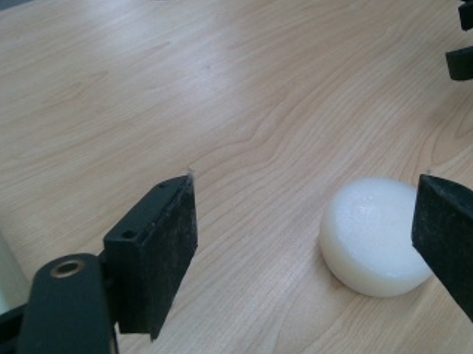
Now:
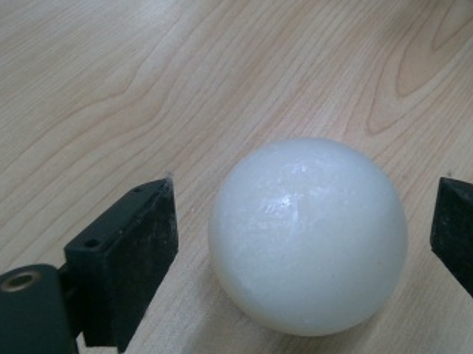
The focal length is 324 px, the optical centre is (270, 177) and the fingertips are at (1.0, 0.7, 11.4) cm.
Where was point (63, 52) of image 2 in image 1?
[206, 111]
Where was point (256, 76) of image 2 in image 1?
[337, 141]
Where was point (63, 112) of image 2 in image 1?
[209, 147]
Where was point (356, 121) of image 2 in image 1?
[404, 177]
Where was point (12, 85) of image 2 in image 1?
[174, 127]
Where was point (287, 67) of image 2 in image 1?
[358, 137]
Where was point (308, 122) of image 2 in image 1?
[373, 174]
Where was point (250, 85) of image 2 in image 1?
[333, 146]
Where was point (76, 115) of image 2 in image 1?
[218, 150]
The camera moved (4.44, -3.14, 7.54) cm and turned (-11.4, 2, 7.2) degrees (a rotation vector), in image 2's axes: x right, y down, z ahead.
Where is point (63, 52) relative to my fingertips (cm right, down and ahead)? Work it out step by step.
Same point in image 1: (206, 111)
Lens distortion: small
Without the rotation = (206, 111) rotated by (11.4, -2, -7.2) degrees = (177, 50)
Parallax in x = 177 - 63 = 114 px
Pixels from centre = 177 - 270 = -93 px
Depth = (focal length · move right - pixels from centre · move ahead) / parallax = (324 · 4.44 - (-93) · 7.54) / 114 = (1438.56 - (-701.22)) / 114 = 2139.78 / 114 = 18.8 cm
Right of the camera ≈ -12.2 cm
Down from the camera ≈ -7.3 cm
Offset = (right, down, depth) - fingertips = (-12.2, -7.3, 18.8) - (1.0, 0.7, 11.4) = (-13.2, -8.0, 7.4) cm
Would the fingertips close on that exact spot? no
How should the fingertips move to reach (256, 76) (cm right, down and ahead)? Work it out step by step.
Same point in image 1: (337, 141)
Lens distortion: small
Without the rotation = (337, 141) rotated by (11.4, -2, -7.2) degrees = (319, 66)
Parallax in x = 319 - 256 = 63 px
Pixels from centre = 319 - 270 = 49 px
Depth = (focal length · move right - pixels from centre · move ahead) / parallax = (324 · 4.44 - 49 · 7.54) / 63 = (1438.56 - 369.46) / 63 = 1069.1 / 63 = 17.0 cm
Right of the camera = (x - centre x) · depth / focal length = (256 - 270) · 17.0 / 324 = -0.7 cm
Down from the camera = (y - centre y) · depth / focal length = (76 - 177) · 17.0 / 324 = -5.3 cm
Offset = (right, down, depth) - fingertips = (-0.7, -5.3, 17.0) - (1.0, 0.7, 11.4) = (-1.7, -6.0, 5.6) cm
Would the fingertips close on that exact spot? no
